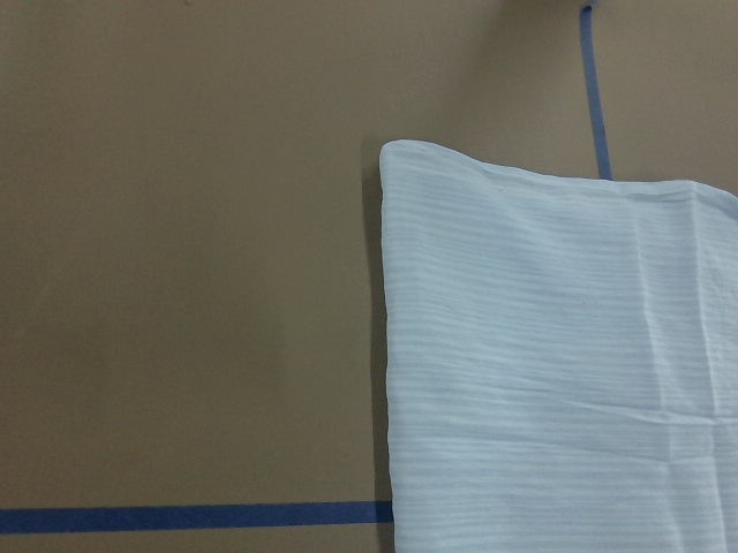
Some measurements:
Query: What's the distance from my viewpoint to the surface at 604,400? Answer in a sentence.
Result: It's about 309 mm away.
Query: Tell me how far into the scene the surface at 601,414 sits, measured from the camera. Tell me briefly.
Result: Somewhere near 306 mm.
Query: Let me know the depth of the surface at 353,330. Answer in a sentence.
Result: I'd say 286 mm.
